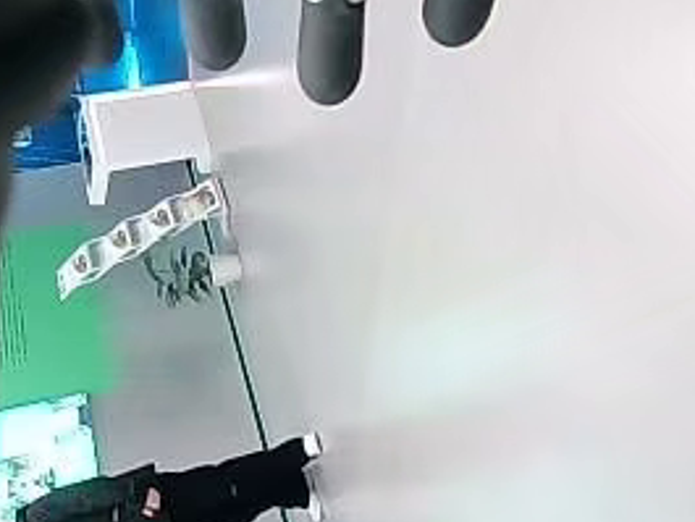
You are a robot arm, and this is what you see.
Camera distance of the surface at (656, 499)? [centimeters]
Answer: 110.0
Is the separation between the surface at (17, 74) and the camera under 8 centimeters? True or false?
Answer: True.
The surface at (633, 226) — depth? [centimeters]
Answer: 102.8
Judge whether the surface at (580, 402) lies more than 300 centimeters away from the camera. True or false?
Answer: False.
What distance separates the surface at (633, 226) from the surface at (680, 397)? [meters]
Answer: 0.200
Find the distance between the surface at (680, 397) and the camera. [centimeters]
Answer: 101.7
